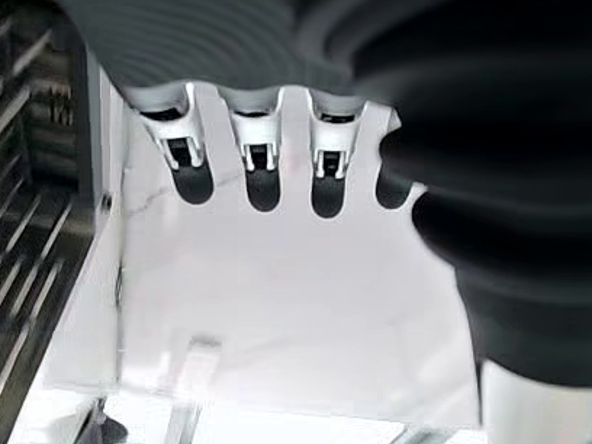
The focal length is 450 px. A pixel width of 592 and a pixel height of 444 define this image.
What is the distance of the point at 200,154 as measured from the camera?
6.17 inches

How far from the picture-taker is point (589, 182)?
1.93 inches

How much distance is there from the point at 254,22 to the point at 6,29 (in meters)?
0.43

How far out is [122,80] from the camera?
106 mm

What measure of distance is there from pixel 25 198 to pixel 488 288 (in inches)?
21.12

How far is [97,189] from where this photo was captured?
1.790 feet

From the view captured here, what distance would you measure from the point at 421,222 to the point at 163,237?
78.0cm

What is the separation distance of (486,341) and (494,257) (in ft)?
0.05

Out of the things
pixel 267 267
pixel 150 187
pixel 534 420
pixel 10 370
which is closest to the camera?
pixel 534 420

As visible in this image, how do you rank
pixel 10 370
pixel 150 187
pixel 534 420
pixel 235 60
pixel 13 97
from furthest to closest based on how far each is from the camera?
1. pixel 150 187
2. pixel 13 97
3. pixel 10 370
4. pixel 235 60
5. pixel 534 420

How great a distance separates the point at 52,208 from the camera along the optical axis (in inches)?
20.57

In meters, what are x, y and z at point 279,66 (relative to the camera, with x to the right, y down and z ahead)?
(-0.003, -0.027, 0.085)

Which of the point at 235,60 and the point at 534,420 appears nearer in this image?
the point at 534,420

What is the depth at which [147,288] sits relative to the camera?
894mm

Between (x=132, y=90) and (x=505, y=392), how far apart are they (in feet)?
0.33

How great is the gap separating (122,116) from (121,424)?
508mm

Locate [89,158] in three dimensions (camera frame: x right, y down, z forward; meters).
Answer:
(-0.215, -0.062, 0.508)

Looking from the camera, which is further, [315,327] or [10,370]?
[315,327]

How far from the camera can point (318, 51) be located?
0.250ft

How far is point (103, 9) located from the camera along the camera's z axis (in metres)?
0.08

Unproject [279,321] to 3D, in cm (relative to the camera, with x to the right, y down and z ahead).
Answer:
(-3.9, 21.8, 96.7)

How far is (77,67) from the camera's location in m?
0.45
